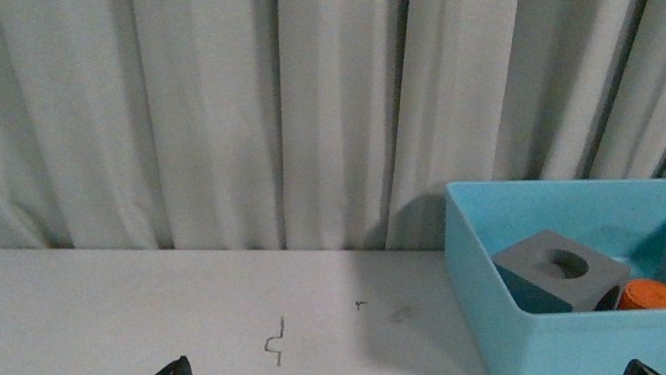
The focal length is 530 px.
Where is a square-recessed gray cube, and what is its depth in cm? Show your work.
Position in the image: (554, 274)
Edges: (499, 253), (615, 304)
Apparent size = √((615 − 499)² + (304 − 253)²) = 127 px
Real size ≈ 10.9 cm
Depth = focal length × real size / apparent size = 530 × 10.9 / 127 = 45.5 cm
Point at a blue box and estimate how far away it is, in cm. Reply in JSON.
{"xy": [549, 358], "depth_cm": 39.8}
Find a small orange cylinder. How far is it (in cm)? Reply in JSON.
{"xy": [642, 294], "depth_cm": 44.4}
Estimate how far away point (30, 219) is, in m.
0.627
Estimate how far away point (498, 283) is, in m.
0.415
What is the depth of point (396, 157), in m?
0.561
